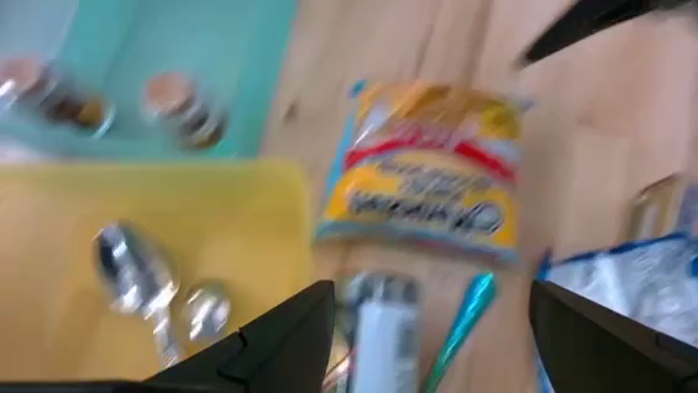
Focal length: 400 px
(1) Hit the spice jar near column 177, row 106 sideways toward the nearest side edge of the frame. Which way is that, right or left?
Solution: left
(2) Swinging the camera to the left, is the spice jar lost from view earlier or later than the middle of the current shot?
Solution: later
